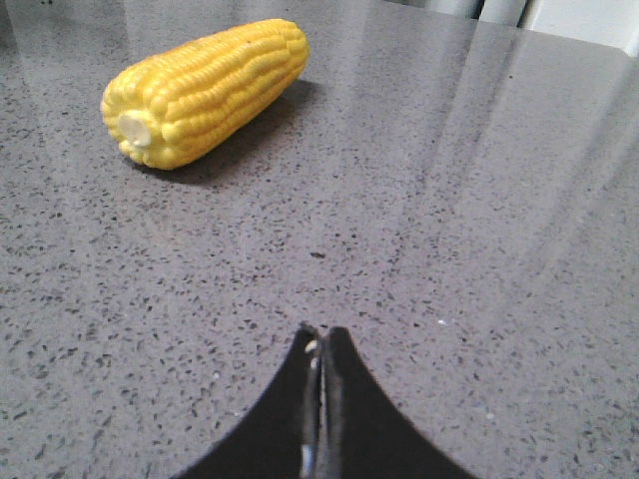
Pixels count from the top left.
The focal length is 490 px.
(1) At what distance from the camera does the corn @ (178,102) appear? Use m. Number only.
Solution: 0.212
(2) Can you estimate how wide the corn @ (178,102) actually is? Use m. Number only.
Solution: 0.048
